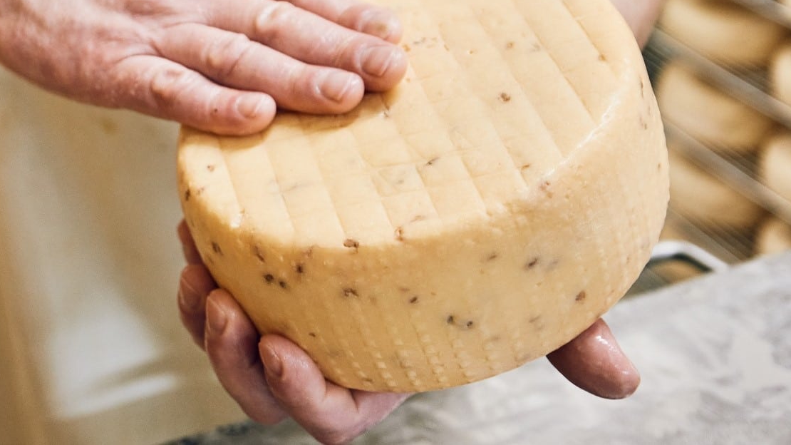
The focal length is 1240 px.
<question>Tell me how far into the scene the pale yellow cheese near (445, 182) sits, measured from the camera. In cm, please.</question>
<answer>roughly 46.6 centimeters</answer>
